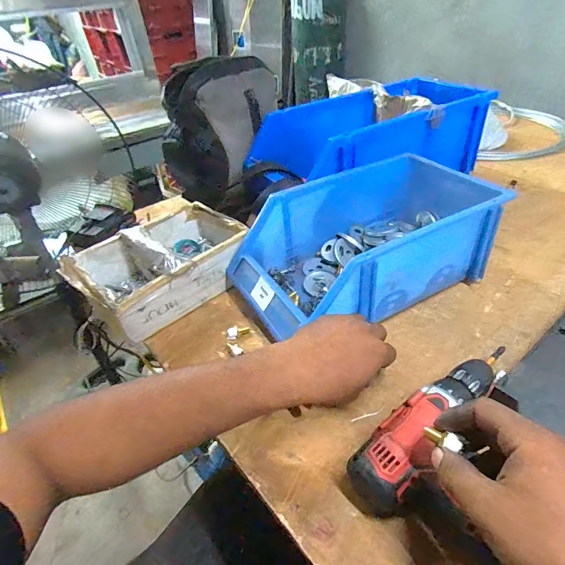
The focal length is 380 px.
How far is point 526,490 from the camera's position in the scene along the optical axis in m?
0.206

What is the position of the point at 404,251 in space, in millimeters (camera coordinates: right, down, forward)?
(135, -34, 414)

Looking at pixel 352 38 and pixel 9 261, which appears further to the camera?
pixel 9 261

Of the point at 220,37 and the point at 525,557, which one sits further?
the point at 220,37

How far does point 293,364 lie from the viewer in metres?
0.319

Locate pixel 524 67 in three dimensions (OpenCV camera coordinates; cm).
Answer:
(74.9, -66.5, 113.6)

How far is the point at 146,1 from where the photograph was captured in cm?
218.1

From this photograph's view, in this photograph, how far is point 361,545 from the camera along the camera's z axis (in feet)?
1.007

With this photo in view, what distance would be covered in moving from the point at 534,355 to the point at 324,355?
25.9 centimetres

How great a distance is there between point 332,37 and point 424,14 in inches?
15.42

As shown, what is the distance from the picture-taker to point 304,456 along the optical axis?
36.8 centimetres

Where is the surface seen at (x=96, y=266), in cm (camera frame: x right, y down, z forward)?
(-27.3, -2.4, 56.4)

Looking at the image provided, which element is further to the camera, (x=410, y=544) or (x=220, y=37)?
(x=220, y=37)

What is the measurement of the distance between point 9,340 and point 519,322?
1.906m

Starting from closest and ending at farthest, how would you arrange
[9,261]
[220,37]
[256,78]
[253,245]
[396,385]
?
[396,385] < [253,245] < [256,78] < [9,261] < [220,37]

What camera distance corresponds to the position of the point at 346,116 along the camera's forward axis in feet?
2.473

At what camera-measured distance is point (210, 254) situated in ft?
1.707

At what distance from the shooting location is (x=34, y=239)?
5.956 feet

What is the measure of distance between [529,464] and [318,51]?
169.8cm

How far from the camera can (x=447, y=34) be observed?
1226mm

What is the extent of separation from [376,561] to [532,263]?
0.473 metres

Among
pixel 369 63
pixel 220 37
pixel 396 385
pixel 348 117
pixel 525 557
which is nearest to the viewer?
pixel 525 557

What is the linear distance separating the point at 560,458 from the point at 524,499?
0.101 ft
